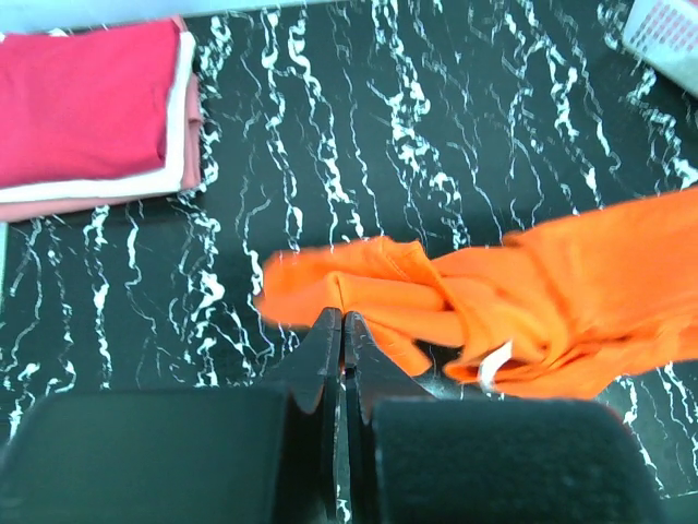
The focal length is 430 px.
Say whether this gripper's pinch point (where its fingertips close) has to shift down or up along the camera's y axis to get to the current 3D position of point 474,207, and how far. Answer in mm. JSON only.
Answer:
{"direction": "up", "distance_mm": 90}

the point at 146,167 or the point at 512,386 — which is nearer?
the point at 512,386

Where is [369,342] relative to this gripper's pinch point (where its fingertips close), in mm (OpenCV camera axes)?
(7, 0, -41)

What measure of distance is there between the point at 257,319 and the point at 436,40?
45.6 cm

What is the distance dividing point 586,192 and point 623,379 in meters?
0.225

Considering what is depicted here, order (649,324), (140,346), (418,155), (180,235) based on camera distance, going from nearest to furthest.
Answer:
1. (649,324)
2. (140,346)
3. (180,235)
4. (418,155)

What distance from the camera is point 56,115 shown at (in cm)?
46.1

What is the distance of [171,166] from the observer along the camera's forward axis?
0.483 meters

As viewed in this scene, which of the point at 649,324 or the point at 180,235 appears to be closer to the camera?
the point at 649,324

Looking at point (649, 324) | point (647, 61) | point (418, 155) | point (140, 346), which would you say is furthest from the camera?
point (647, 61)

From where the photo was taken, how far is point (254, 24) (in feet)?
1.973

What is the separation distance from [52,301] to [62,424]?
54.2 cm

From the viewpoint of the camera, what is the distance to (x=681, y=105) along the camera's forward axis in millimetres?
568

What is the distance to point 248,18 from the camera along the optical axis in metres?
0.605

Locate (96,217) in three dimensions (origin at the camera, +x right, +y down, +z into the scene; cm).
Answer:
(-30.5, -5.8, 50.6)

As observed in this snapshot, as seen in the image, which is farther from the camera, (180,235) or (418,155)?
(418,155)

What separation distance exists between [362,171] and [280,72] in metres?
0.188

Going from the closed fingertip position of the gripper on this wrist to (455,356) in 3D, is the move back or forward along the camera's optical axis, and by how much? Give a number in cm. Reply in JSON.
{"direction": "forward", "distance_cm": 30.9}

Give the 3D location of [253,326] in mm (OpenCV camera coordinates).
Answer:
(-107, 67, 469)

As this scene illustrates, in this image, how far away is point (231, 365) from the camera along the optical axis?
45.6 centimetres

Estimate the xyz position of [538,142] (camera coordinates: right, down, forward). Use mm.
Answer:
(243, -160, 547)

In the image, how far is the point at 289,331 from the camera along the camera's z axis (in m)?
0.468

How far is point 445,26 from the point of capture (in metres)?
0.605

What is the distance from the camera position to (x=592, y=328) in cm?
39.8

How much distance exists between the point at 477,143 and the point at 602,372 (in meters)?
0.306

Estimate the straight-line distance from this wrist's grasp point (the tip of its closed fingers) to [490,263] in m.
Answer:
0.303

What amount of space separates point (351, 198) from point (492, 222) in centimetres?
17.2
